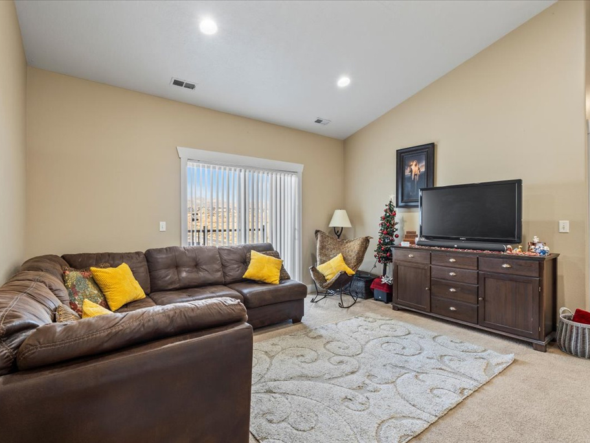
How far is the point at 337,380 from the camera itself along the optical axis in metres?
2.27

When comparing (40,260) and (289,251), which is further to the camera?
(289,251)

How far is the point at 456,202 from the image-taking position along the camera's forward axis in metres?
3.63

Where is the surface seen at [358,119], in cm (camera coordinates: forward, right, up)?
(499, 106, 171)

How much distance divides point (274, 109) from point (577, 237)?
12.7 feet

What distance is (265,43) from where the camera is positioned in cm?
306

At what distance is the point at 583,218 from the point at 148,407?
13.3ft

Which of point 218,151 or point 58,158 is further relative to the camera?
point 218,151

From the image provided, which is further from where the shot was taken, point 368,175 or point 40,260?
point 368,175

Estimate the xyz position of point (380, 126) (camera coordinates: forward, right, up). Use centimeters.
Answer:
(500, 143, 160)

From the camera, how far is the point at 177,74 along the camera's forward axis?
10.9 feet

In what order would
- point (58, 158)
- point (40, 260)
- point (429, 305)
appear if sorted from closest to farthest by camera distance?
point (40, 260) → point (58, 158) → point (429, 305)

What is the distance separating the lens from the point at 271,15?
9.02ft

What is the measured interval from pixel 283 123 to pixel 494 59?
2.87m

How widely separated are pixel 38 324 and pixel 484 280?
12.1 ft

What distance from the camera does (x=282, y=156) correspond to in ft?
15.9

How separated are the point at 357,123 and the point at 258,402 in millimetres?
4464

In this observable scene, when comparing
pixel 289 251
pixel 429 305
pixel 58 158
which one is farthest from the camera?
pixel 289 251

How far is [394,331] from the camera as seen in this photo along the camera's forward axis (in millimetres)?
3286

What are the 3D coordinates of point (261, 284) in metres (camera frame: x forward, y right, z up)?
(3.58, -0.40, -0.76)

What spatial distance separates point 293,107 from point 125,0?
236cm

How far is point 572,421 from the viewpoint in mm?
1862

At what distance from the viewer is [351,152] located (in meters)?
5.54
